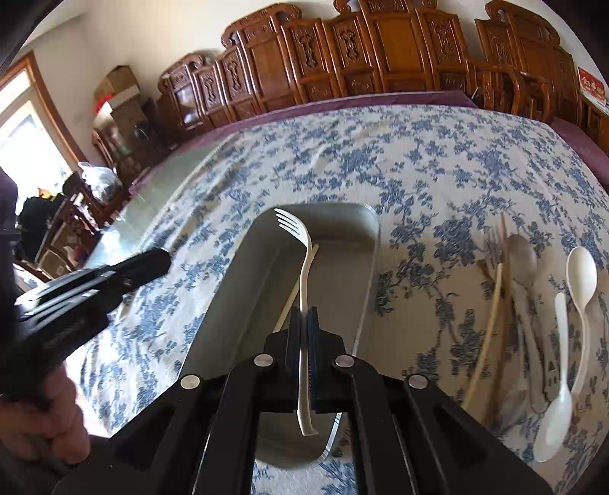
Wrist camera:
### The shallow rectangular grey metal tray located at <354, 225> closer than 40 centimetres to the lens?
yes

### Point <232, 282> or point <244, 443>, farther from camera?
point <232, 282>

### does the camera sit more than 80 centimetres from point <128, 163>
yes

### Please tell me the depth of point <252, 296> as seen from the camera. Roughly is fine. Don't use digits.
twenty-three centimetres

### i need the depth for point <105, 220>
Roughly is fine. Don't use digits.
one hundred thirteen centimetres

